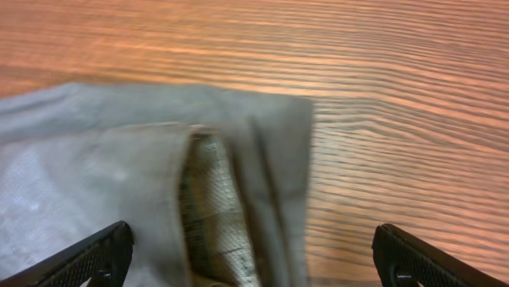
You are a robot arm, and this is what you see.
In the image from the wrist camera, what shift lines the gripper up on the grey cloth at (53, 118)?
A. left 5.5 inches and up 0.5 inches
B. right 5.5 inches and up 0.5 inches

A

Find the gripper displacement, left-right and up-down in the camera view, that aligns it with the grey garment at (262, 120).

right 0.3 inches and up 0.6 inches

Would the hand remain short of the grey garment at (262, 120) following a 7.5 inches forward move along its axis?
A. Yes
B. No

B

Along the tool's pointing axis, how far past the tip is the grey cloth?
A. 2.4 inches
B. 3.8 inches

B

